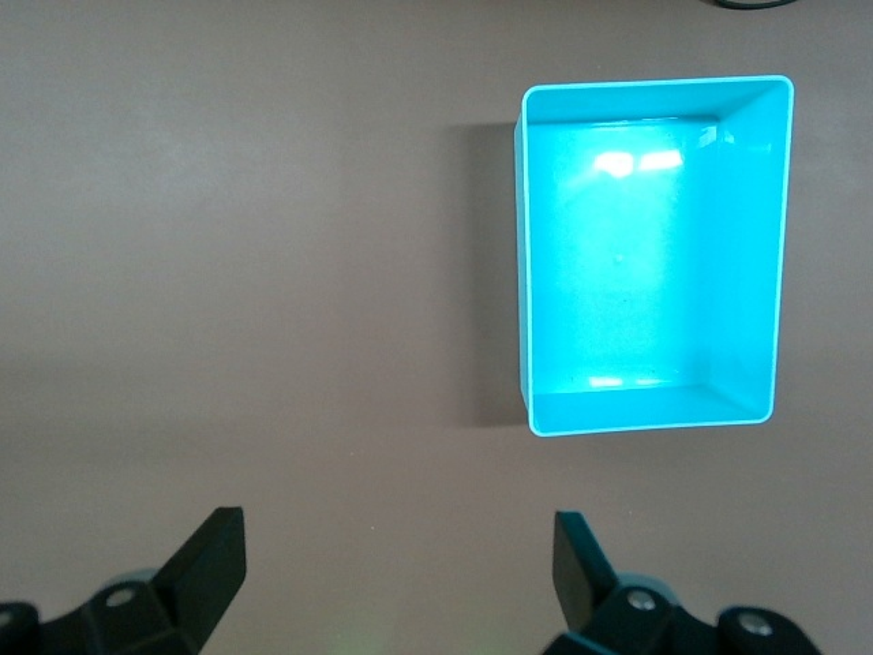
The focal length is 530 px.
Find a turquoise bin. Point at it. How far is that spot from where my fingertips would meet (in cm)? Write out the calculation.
Where the fingertips would meet: pixel (405, 521), depth: about 16.4 cm
Turquoise bin: pixel (652, 183), depth: about 57.8 cm
Forward = object depth - fingertip depth = 57.8 - 16.4 = 41.4 cm
Right of the fingertips: about 24.5 cm
Down from the fingertips: about -22.0 cm
Distance = sqrt(forward^2 + right^2 + down^2) = sqrt(41.4^2 + 24.5^2 + (-22.0)^2) = 52.9 cm
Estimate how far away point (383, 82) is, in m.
0.551
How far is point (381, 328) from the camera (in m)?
0.596
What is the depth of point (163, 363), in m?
0.596
